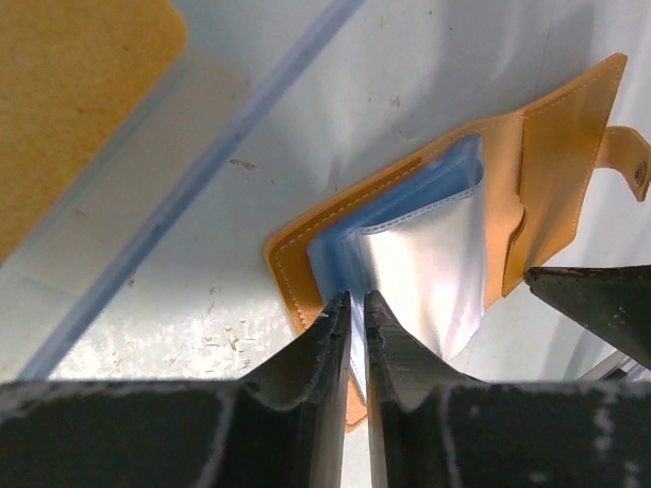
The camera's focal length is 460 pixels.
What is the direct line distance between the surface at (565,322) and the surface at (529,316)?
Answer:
around 6.0 cm
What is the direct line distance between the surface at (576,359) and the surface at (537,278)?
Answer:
around 18.8 cm
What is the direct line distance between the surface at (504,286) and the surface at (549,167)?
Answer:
around 6.2 cm
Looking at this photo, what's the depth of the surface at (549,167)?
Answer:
around 18.3 cm
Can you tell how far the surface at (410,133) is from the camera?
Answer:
around 14.1 cm
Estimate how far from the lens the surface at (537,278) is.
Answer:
around 21.4 cm
